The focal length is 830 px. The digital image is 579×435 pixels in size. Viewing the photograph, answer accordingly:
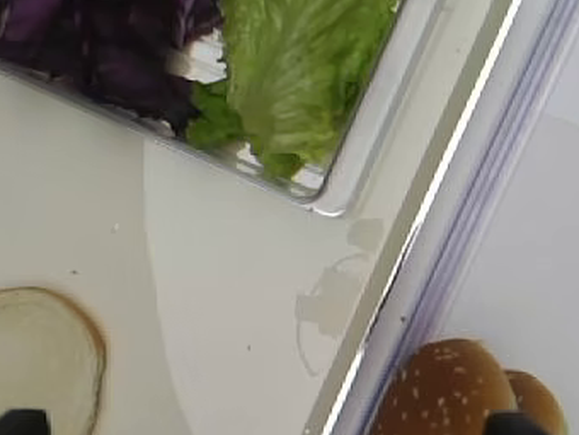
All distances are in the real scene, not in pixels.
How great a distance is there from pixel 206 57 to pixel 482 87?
0.122 meters

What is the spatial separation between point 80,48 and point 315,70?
0.102 m

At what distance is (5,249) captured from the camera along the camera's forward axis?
39.1 cm

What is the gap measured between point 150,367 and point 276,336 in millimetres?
61

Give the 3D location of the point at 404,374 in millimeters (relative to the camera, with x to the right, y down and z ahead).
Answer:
(44, 60, 315)

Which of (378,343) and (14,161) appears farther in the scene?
(14,161)

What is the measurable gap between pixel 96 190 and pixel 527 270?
0.197 meters

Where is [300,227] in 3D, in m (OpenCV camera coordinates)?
(0.005, 0.005, 0.372)

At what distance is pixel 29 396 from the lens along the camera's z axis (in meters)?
0.373

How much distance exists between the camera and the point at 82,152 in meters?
0.388

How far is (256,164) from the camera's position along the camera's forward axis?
37.5 centimetres

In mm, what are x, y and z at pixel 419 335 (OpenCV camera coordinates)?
(57, 51, 363)

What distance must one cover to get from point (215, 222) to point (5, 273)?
4.11 inches

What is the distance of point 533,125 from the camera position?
0.360m

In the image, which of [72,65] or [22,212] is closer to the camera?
[72,65]

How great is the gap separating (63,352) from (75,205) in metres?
0.068

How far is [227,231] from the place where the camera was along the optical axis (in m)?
0.377

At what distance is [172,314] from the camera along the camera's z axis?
379 millimetres

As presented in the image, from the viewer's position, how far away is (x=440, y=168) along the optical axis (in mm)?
355

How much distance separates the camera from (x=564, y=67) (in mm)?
359
